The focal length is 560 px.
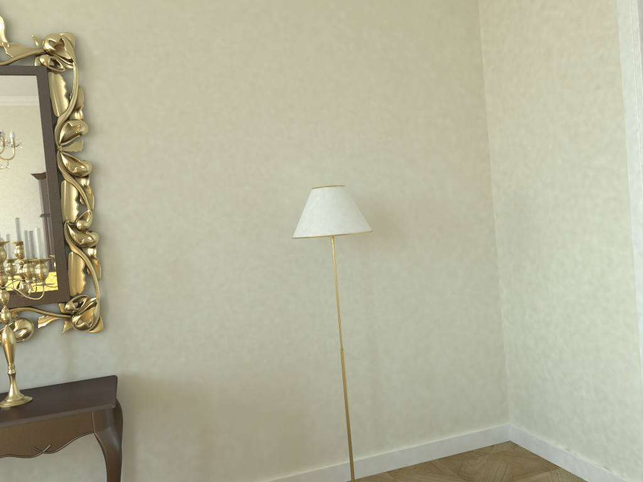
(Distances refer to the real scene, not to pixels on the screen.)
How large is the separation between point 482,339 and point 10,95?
273cm

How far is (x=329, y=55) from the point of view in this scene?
295 cm

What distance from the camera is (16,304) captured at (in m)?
2.42

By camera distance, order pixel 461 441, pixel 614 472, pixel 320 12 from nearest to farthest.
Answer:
pixel 614 472 < pixel 320 12 < pixel 461 441

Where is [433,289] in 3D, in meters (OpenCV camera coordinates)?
(0.64, 0.27, 3.16)

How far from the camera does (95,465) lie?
8.46 ft

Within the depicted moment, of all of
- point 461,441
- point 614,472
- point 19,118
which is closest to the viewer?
point 19,118

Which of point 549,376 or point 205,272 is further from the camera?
point 549,376

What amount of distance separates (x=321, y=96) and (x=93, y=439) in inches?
79.3

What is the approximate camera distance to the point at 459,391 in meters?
3.22

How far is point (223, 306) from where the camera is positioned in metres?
2.77

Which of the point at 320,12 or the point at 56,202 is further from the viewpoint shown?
the point at 320,12

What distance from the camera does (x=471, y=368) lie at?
324 centimetres

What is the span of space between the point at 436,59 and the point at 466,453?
226cm

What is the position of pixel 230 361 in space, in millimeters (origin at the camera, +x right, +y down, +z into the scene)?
(-453, 601, 2783)

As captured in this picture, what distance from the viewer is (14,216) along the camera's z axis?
7.94 feet

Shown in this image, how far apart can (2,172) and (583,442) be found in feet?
9.87

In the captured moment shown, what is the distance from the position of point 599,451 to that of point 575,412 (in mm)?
205

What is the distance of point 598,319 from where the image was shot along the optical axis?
262 centimetres

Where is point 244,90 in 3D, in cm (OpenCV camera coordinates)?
(-39, -76, 280)

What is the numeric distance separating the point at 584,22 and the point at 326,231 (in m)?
1.52

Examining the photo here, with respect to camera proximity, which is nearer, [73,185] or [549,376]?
[73,185]

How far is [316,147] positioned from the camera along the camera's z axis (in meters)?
2.93
